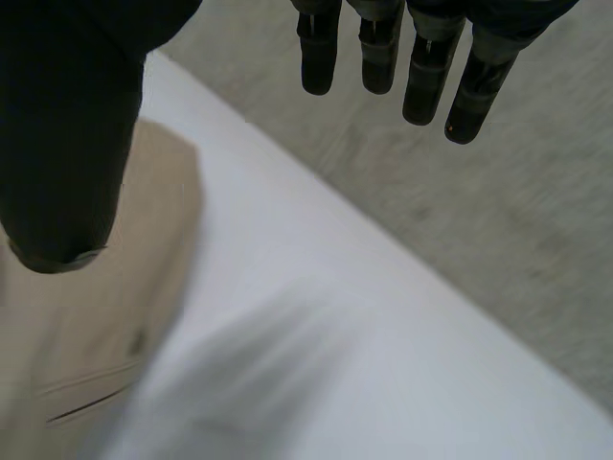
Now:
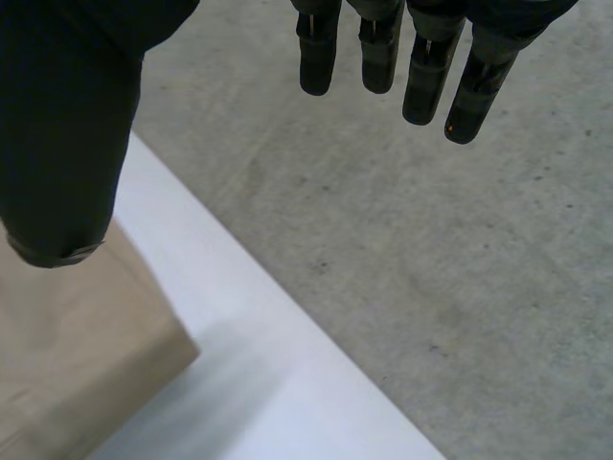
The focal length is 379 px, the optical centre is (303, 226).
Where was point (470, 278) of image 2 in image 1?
[570, 207]
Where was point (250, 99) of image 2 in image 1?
[342, 71]
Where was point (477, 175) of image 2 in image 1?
[571, 109]
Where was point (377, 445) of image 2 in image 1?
[491, 354]
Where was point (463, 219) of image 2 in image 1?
[558, 153]
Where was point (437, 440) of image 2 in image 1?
[545, 355]
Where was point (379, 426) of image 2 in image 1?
[491, 342]
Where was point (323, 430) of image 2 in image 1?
[444, 340]
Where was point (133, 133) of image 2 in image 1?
[243, 118]
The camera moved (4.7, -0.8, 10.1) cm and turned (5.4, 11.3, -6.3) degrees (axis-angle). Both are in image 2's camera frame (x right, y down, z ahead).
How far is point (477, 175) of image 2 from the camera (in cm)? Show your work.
Same point in image 1: (571, 109)
Lens distortion: small
With the camera's turn undone = (571, 109) rotated by (-5.4, -11.3, 6.3) degrees = (475, 180)
Disparity in y = 180 - 175 = 5 px, too small to triangulate
Estimated depth ≈ 51.1 cm
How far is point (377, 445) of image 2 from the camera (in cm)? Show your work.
Same point in image 1: (491, 354)
Lens distortion: small
With the camera's turn undone = (491, 354) rotated by (-5.4, -11.3, 6.3) degrees = (394, 400)
Disparity in y = 400 - 445 = -45 px
Pixels from centre = 400 - 226 = 174 px
Depth = (focal length * move down - pixels from centre * move ahead) / disparity = (379 * (-0.8) - 174 * 10.1) / (-45) = (-303.2 - 1757.4) / (-45) = -2060.6 / (-45) = 45.8 cm
